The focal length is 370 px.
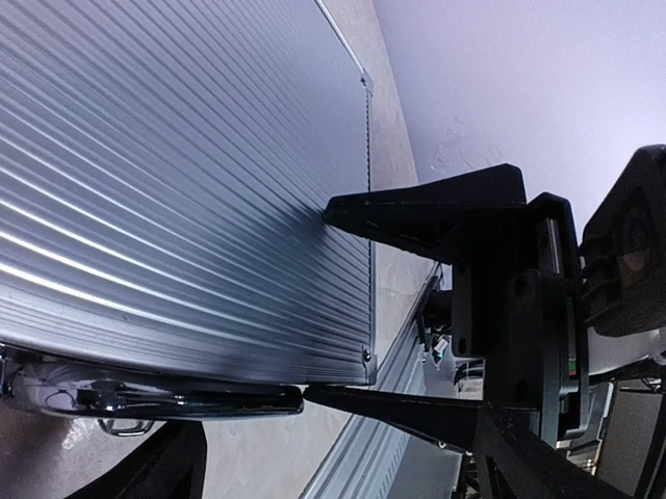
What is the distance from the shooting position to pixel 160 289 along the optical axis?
0.075m

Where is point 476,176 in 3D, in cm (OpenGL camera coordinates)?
(5.7, 3.0, -13.8)

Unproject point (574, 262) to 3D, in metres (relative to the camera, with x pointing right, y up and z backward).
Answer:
(0.092, -0.005, -0.120)

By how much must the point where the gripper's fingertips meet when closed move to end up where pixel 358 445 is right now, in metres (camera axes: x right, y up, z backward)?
(0.020, -0.121, -0.198)

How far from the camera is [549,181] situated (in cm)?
67.4

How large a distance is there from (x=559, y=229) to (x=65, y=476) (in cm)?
20.6

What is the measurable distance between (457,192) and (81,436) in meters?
0.166

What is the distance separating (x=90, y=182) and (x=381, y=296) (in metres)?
0.359

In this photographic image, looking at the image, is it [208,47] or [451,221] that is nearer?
[208,47]

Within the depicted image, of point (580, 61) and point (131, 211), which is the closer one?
point (131, 211)

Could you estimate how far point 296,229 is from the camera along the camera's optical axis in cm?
13.2

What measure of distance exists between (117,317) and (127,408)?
0.79 inches

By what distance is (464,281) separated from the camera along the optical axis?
169 millimetres

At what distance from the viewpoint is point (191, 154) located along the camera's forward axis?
3.49 inches

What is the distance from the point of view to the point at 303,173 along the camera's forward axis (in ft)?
0.467

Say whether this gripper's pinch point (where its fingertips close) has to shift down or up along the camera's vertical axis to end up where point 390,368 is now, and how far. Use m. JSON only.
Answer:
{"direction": "down", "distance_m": 0.082}

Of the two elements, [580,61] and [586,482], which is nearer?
[586,482]

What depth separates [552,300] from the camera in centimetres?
11.3

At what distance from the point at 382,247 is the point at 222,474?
0.321m

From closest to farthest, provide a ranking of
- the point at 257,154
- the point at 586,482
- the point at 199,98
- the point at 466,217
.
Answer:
1. the point at 586,482
2. the point at 199,98
3. the point at 257,154
4. the point at 466,217

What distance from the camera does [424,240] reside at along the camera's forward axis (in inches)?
6.49

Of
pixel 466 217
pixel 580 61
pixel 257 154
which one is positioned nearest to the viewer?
pixel 257 154

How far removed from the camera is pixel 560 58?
59.4 centimetres

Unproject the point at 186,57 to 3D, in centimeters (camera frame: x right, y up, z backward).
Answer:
(-4.1, 5.4, -8.7)

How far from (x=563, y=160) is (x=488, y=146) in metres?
0.167

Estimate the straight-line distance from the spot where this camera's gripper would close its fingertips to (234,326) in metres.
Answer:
0.041

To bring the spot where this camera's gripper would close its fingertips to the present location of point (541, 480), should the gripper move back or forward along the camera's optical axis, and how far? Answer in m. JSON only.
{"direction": "back", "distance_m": 0.038}
